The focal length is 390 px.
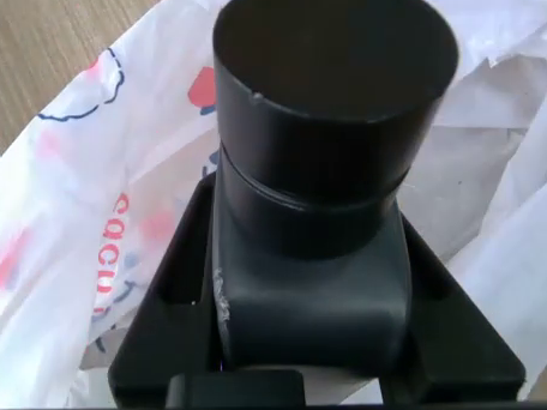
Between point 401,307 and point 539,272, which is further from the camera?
point 539,272

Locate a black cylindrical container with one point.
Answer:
(334, 132)

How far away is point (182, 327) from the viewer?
3.05 inches

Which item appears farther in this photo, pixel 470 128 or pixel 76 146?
pixel 470 128

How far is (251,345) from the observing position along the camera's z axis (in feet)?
0.241

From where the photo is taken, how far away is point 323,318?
72 mm

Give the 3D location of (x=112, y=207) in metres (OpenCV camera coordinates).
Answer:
(-0.074, 0.001, 0.174)

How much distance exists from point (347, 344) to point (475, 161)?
19.2cm

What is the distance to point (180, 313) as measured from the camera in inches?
3.17

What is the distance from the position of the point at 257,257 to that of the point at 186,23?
0.169 m

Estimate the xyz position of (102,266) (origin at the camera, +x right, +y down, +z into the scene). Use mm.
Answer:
(-81, 29, 180)

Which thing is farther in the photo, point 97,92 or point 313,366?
point 97,92

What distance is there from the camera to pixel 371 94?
51 millimetres

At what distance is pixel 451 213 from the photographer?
0.223 m

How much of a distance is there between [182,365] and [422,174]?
19.8cm

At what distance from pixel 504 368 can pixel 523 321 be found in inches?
5.63

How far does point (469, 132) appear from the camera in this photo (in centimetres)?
23.6

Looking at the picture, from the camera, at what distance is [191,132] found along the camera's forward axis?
0.208 m
